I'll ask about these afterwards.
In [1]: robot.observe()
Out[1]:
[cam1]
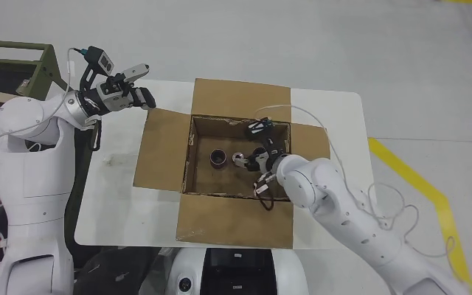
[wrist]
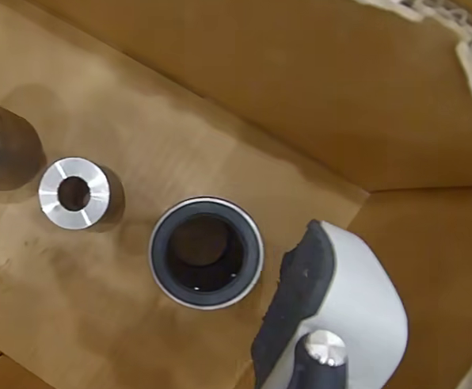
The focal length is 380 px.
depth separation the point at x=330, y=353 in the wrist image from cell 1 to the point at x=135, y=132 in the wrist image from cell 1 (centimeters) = 15.5
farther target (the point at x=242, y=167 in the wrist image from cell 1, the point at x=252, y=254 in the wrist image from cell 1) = point at x=242, y=167 in the wrist image from cell 1
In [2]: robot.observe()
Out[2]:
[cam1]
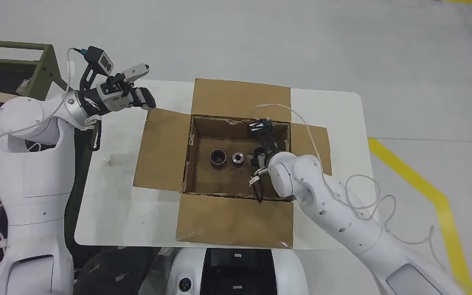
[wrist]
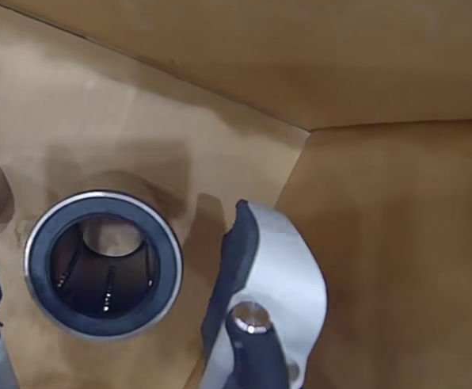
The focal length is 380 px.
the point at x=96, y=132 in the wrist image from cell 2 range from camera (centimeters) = 16.9
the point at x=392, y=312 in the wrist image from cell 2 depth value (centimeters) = 10.8
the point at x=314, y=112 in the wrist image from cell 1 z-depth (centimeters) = 18.0
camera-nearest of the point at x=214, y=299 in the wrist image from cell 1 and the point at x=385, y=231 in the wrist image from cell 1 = point at x=214, y=299 in the wrist image from cell 1
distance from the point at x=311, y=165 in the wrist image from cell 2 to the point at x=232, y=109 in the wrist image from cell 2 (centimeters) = 4.4
